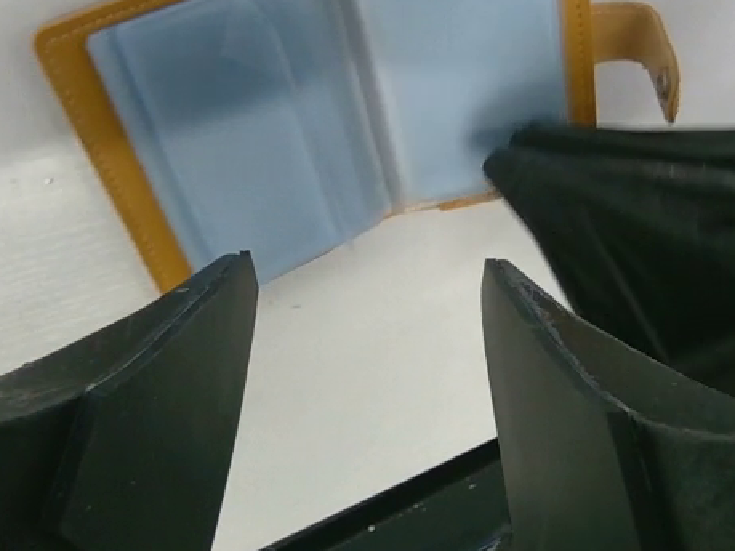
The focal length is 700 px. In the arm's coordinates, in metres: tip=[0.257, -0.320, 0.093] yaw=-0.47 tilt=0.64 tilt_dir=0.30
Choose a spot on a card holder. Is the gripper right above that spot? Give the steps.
Card holder: at (295, 88)
Spot straight below the gripper: (262, 148)
Gap right in the picture ~ 0.012 m
Gap up in the picture ~ 0.016 m
Picture right, in the arm's axes = (cos(yaw), sin(yaw)) = (cos(-0.47), sin(-0.47)) = (0.892, -0.453)
Picture up, in the arm's axes = (-sin(yaw), cos(yaw)) = (0.453, 0.892)
Move = gap right * picture right + gap up * picture up = 0.012 * (0.892, -0.453) + 0.016 * (0.453, 0.892) = (0.018, 0.009) m
New position = tip + move = (0.257, -0.320) + (0.018, 0.009) = (0.275, -0.311) m
Length of the move = sqrt(0.018**2 + 0.009**2) = 0.02012 m
Lined up (within 0.02 m)? 0.02012 >= 0.02, so no
